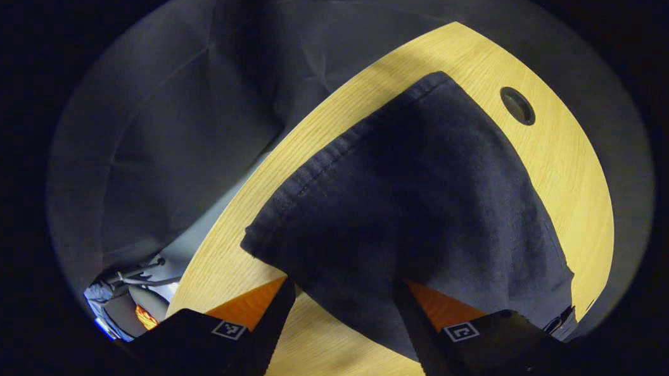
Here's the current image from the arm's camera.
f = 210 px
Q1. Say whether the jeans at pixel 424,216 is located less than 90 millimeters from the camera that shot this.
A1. No

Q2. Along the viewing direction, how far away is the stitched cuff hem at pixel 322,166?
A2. About 142 millimeters

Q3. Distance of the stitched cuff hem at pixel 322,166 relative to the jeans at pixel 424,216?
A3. About 85 millimeters

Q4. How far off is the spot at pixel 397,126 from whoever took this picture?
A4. About 146 millimeters

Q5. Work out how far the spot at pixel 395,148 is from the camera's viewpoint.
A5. About 144 millimeters

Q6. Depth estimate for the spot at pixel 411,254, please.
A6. About 135 millimeters

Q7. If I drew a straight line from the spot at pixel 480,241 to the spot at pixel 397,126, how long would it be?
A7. About 130 millimeters

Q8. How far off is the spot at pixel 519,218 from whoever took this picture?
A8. About 130 millimeters

